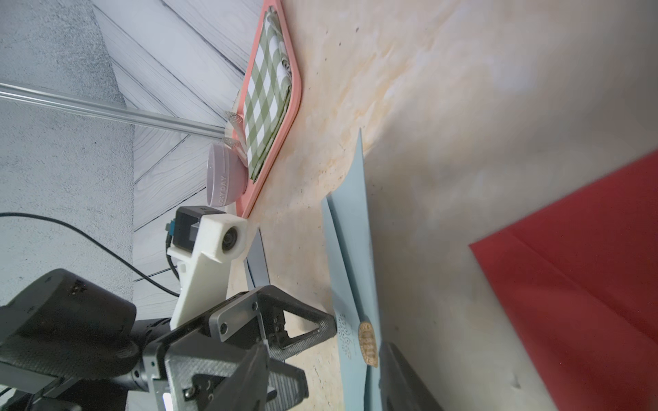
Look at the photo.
Assuming the green checked cloth at column 270, row 83 stays put, should the pink tray at column 252, row 196 be carried down or up in the picture to reach it?
up
Along the horizontal axis, is the end effector left of the pink tray at column 252, row 196? Answer yes or no.
no
Hey, if someone wanted to slide the green checked cloth at column 270, row 83 so it lines up with the gripper, would they push it right or left in the photo?
right
